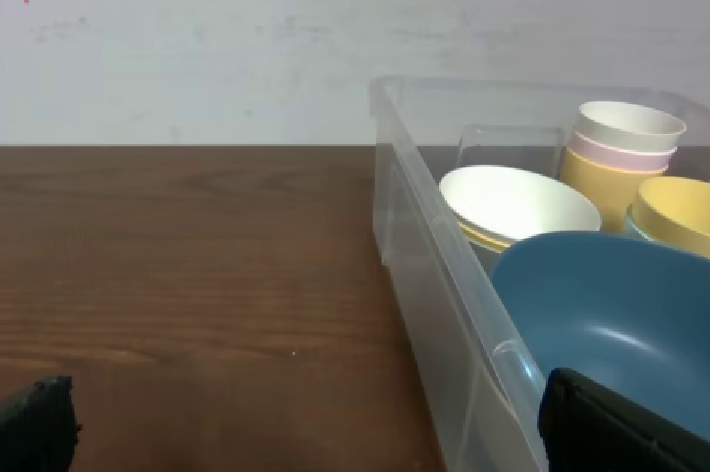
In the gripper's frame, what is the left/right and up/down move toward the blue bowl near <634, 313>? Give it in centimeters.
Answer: 19.8 centimeters right, 10.0 centimeters down.
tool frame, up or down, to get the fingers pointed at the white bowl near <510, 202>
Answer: Down.
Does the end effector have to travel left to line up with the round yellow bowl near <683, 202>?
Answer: No.
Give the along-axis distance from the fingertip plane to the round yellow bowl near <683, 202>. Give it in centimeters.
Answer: 22.0 centimeters.
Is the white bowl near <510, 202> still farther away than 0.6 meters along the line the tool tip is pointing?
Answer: No.
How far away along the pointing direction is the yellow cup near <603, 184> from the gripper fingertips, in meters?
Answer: 0.286 meters.
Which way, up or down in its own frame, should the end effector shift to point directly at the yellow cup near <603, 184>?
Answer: Down.
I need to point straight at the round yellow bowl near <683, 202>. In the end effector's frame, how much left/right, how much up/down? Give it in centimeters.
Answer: 25.2 centimeters right, 5.3 centimeters down.
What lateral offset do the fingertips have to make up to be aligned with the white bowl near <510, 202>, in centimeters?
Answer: 17.4 centimeters right.
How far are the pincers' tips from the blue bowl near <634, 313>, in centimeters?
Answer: 27.5 centimeters.
